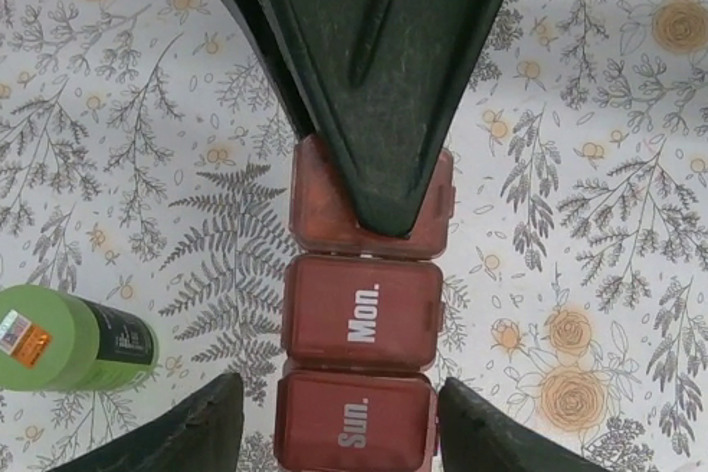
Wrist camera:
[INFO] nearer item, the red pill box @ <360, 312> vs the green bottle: red pill box
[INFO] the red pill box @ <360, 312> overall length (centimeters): 3.9
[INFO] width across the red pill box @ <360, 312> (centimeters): 2.8
